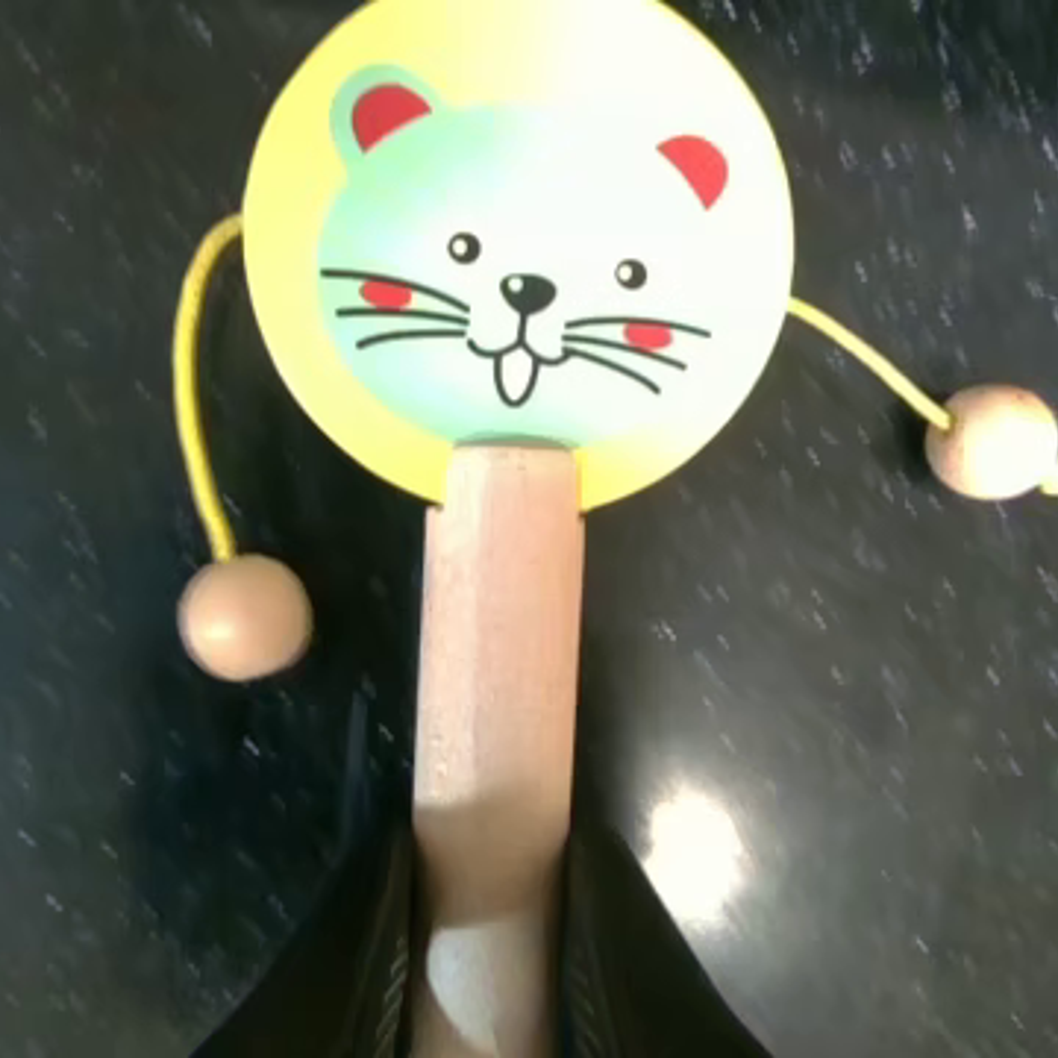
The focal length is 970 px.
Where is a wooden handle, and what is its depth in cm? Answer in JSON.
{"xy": [501, 677], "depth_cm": 8.2}
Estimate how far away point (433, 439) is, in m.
0.083
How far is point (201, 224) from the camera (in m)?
0.094
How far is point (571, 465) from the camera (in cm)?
8.4
